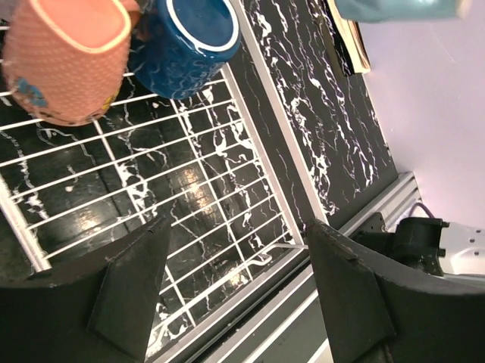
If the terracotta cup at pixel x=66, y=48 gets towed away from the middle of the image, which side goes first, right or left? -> left
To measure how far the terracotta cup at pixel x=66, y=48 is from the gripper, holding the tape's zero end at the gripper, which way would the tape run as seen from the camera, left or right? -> left
